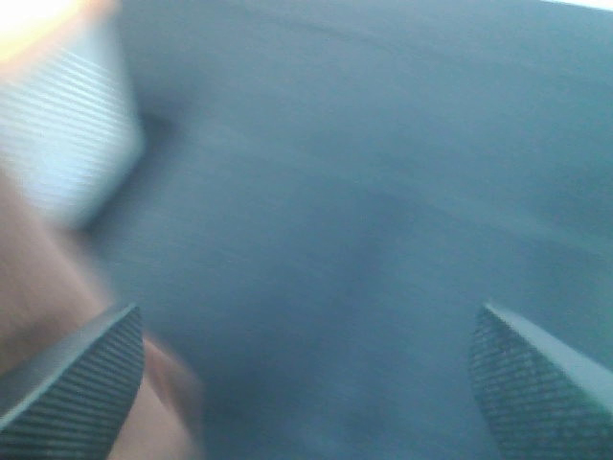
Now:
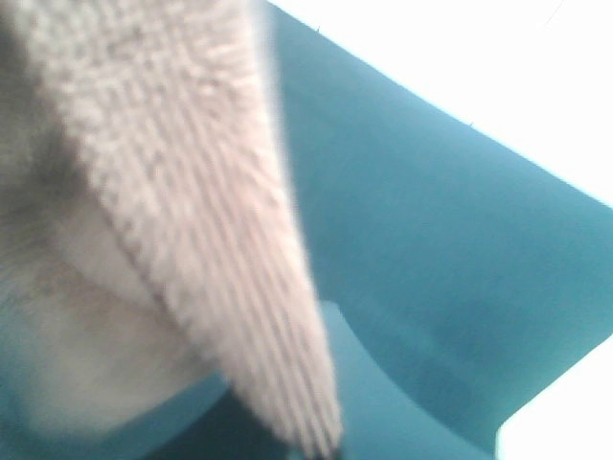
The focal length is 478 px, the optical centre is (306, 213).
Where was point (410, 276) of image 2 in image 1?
[540, 175]
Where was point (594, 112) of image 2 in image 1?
out of view
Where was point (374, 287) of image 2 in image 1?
[500, 195]
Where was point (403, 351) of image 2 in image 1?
[551, 252]
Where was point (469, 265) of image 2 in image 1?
[611, 147]
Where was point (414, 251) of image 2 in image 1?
[539, 148]
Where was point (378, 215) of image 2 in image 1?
[488, 122]
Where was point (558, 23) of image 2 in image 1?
out of view
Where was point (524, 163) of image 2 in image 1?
out of view
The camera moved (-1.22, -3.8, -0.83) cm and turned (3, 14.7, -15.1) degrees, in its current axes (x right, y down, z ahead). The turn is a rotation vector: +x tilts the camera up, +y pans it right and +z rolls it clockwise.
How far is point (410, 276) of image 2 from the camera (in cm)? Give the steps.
Same point in image 1: (540, 175)
Lens distortion: small
Without the rotation = (540, 175) rotated by (-3, -14.7, 15.1) degrees = (402, 244)
Shift in y = 244 - 276 = -32 px
Pixels from centre = 244 - 213 = 31 px
Depth = (focal length * move down - pixels from centre * move ahead) / shift = (478 * (-3.8) - 31 * (-0.83)) / (-32) = (-1816.4 - (-25.73)) / (-32) = -1790.67 / (-32) = 56.0 cm
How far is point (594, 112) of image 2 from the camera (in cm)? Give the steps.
Same point in image 1: out of view, so can't triangulate
Depth ~ 90.6 cm
